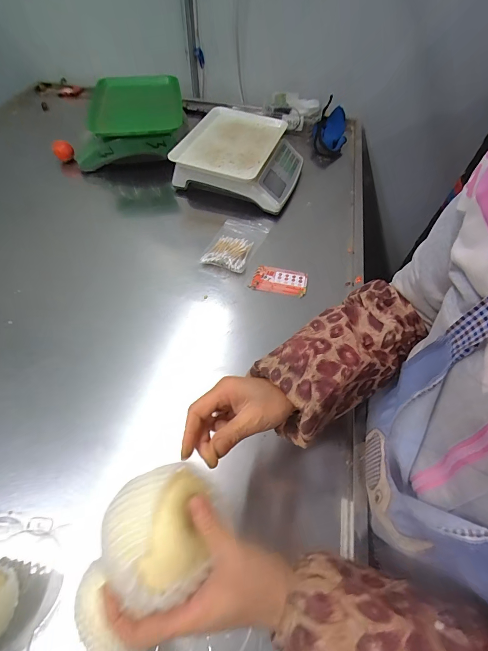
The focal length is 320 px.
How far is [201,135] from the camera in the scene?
0.759 meters

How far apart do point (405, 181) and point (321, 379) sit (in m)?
1.023

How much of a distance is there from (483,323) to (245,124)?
0.828 meters

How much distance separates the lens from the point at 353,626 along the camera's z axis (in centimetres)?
21.3

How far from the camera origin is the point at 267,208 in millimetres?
746

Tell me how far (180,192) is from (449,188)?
948 mm

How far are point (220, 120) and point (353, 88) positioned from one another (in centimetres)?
41.8

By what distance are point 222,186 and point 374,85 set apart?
575 millimetres

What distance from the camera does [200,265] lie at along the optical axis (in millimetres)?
656

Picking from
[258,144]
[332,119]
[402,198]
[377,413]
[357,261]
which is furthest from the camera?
[402,198]

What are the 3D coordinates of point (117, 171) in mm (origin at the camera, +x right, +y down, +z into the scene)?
(-319, -388, 797)

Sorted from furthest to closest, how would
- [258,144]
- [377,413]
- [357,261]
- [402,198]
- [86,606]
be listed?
1. [402,198]
2. [258,144]
3. [357,261]
4. [377,413]
5. [86,606]

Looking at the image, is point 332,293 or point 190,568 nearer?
point 190,568

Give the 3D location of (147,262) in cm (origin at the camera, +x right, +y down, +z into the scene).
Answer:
(-29.0, -19.1, 95.2)

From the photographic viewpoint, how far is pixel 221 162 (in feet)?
2.358

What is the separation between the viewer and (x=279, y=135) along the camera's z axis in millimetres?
787

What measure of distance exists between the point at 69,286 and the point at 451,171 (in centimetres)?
127.5

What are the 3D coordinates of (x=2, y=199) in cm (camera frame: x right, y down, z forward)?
(-59.8, -31.2, 78.1)

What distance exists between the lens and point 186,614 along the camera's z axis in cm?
22.1

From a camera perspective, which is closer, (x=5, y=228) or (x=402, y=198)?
(x=5, y=228)

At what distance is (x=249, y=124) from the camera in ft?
2.741

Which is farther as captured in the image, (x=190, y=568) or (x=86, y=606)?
(x=86, y=606)

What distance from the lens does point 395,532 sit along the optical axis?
339 mm
